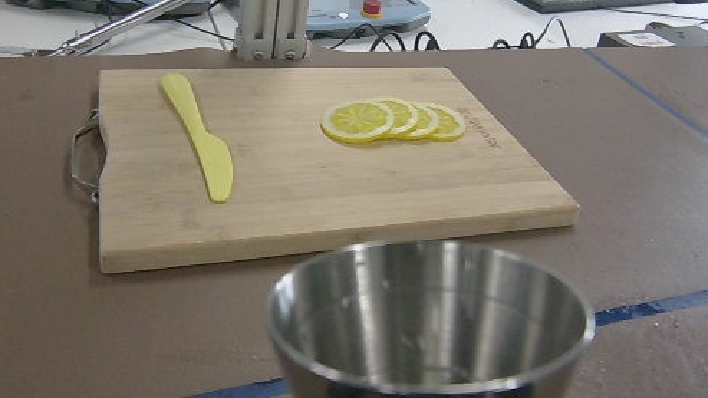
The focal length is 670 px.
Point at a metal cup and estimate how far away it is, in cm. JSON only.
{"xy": [427, 354], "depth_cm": 13.8}
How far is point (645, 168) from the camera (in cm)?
54.8
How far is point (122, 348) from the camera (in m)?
0.333
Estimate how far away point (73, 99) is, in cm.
50.2
